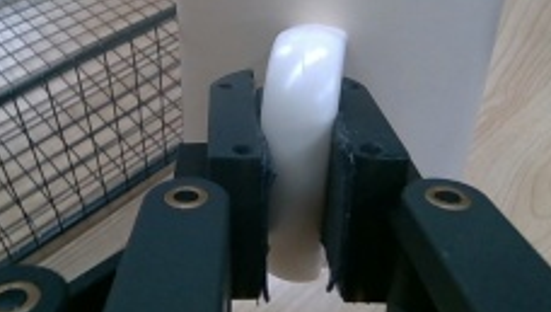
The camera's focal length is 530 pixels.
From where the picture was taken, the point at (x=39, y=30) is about 14 in away.
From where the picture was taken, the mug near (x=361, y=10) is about 4 in away.
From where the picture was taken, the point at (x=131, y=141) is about 12 in away.
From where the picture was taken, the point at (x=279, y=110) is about 3 in away.
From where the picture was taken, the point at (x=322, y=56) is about 3 in away.
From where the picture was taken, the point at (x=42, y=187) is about 11 in away.
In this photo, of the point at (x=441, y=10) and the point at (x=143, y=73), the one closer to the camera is the point at (x=441, y=10).
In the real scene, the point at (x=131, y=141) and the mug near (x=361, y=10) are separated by 9 in, point to point.
